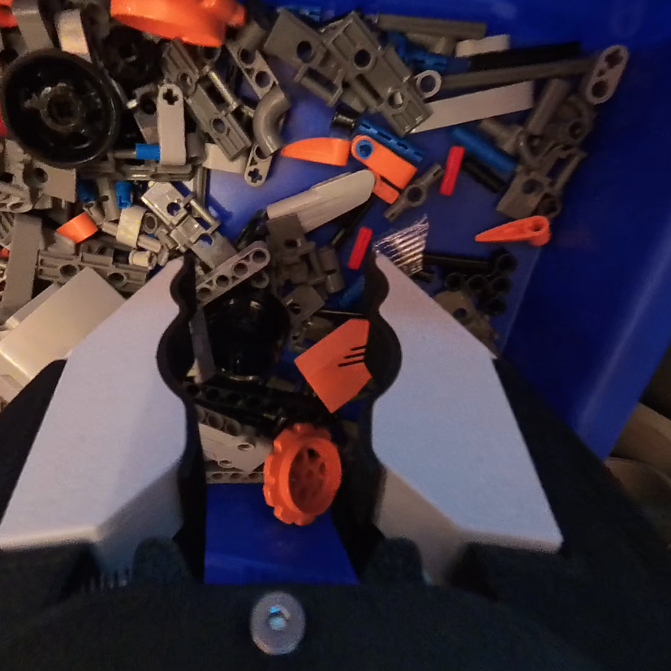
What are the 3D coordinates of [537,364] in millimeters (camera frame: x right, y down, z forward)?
(69, 9, 171)

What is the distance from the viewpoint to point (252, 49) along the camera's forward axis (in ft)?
0.420

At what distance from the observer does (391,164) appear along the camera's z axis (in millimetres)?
151

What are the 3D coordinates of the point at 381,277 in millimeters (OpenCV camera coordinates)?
(11, -16, 122)

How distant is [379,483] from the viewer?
0.073m

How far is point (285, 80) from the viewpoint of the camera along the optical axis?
0.144 metres

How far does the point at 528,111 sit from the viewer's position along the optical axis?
0.151 metres

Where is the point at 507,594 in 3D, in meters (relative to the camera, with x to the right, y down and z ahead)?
(0.020, 0.031, 0.060)

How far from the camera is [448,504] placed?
0.069 m

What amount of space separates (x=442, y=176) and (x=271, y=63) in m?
0.068

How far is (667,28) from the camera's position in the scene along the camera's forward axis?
0.396 feet

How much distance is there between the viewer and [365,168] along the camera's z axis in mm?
156

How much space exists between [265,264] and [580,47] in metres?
0.115

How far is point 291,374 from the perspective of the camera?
18.9cm
